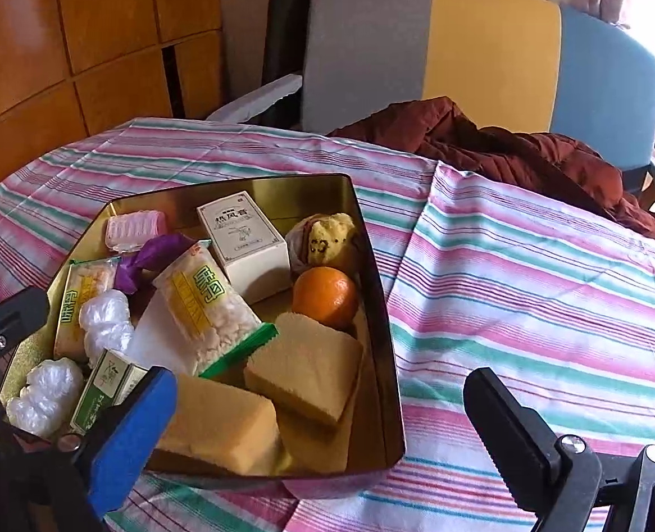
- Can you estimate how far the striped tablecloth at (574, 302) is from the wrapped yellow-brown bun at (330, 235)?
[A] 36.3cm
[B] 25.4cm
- B
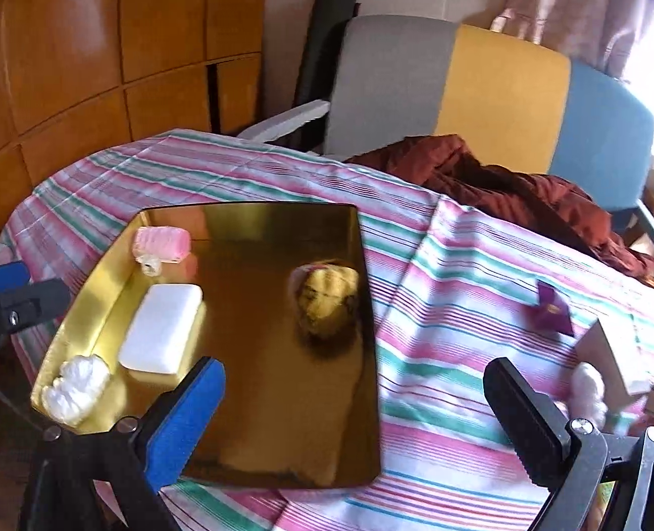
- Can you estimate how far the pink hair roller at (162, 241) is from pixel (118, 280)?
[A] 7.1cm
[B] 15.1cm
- A
